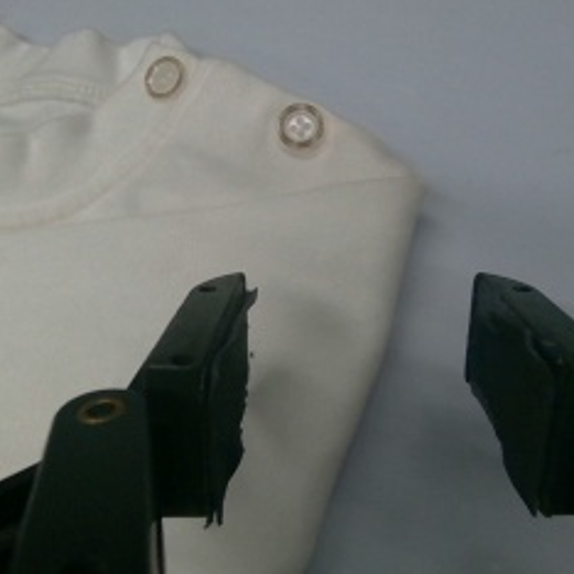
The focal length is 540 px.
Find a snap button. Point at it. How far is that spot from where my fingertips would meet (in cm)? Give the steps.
Where the fingertips would meet: at (357, 310), depth ≈ 11.2 cm
Snap button: at (300, 116), depth ≈ 14.0 cm
Ahead = object depth − fingertip depth = 14.0 − 11.2 = 2.8 cm
Right of the fingertips ≈ -1.3 cm
Down from the fingertips ≈ -4.9 cm
Straight-line distance = √(ahead² + right² + down²) = √(2.8² + (-1.3)² + (-4.9)²) = 5.8 cm
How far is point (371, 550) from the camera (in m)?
0.111
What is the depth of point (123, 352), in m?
0.126
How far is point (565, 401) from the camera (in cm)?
7.0
